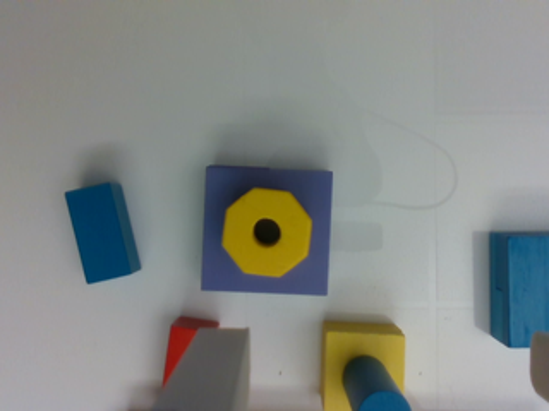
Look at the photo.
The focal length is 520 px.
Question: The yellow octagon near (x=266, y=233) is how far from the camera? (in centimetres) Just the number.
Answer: 32.1

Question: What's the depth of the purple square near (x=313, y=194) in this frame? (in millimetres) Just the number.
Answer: 331

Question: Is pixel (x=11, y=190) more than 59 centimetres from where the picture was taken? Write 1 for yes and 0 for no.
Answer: 0

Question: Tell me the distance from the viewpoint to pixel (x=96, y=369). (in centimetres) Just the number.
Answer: 36.3

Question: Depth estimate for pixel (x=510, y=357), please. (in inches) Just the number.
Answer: 14.1

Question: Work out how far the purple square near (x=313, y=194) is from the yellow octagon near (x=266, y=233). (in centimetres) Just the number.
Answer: 3.9

